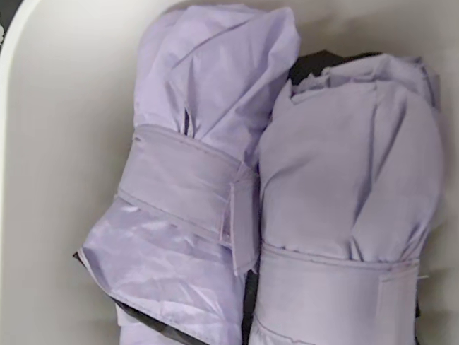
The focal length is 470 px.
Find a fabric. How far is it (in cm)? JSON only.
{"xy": [352, 152], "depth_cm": 14.8}
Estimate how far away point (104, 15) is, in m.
0.194
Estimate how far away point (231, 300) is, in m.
0.176
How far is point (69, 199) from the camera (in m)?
0.204
